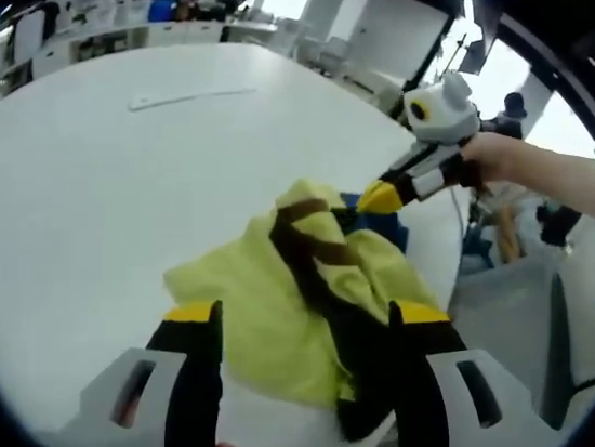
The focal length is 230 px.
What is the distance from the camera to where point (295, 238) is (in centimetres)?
20.4

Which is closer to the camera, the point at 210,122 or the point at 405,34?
the point at 210,122

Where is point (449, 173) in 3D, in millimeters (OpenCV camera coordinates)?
(162, -50, 201)

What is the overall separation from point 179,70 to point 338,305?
64.7 cm

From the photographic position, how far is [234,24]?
1.722 metres

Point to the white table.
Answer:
(69, 191)

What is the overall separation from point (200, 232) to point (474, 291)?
376 mm

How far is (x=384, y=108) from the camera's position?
193.4cm

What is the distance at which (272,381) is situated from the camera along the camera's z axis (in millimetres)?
148

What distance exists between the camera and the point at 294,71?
70.7 centimetres

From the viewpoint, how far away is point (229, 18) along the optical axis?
1.679 m

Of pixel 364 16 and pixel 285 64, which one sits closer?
pixel 285 64

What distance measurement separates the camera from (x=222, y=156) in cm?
29.3

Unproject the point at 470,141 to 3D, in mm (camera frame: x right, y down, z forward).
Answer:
(195, -89, 192)

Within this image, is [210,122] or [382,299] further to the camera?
[210,122]

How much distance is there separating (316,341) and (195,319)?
12.5 cm

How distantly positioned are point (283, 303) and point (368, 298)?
72 mm

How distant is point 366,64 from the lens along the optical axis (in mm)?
3883
